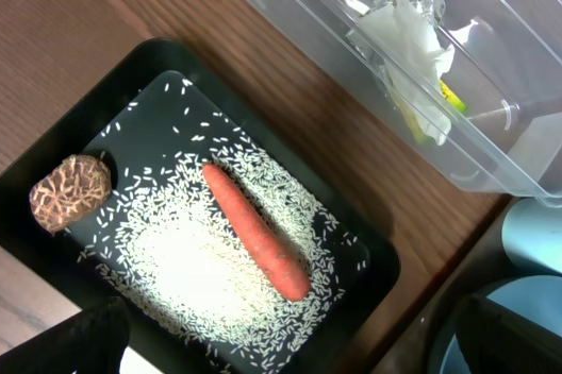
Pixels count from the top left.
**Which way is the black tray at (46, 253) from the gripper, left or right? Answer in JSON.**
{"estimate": "left"}

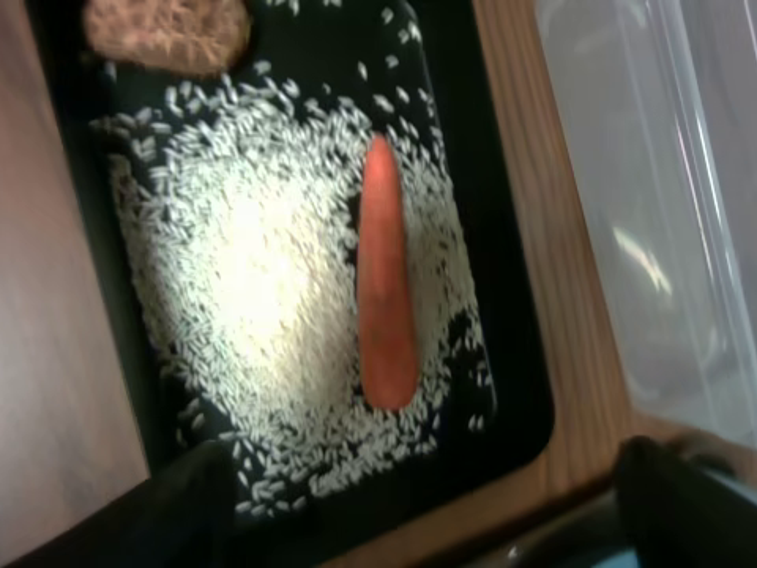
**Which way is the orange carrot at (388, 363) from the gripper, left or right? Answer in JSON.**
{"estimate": "left"}

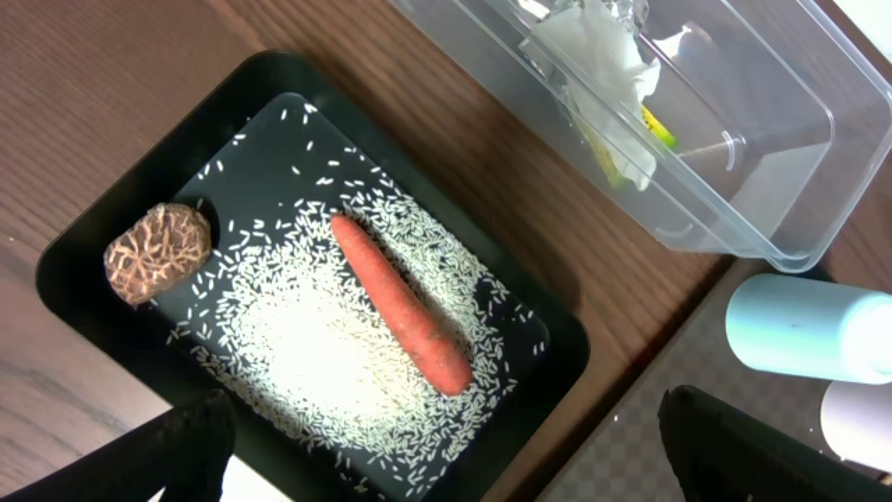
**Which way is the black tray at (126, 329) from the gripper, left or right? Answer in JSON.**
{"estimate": "left"}

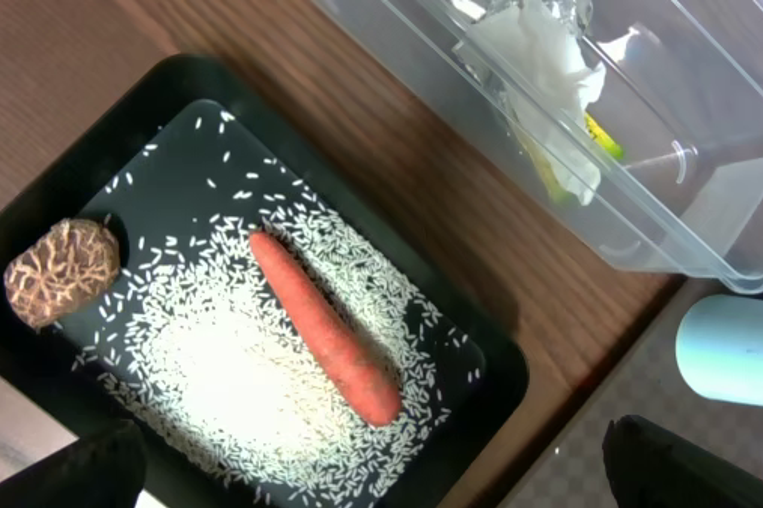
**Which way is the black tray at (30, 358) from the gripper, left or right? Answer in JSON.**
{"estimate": "left"}

